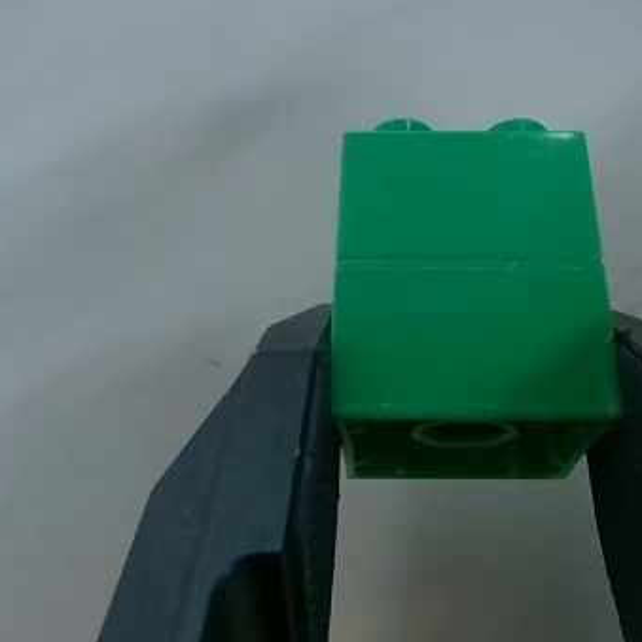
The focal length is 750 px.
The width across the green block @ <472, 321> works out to 3.1 centimetres.
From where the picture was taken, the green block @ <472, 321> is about 8.3 centimetres away.
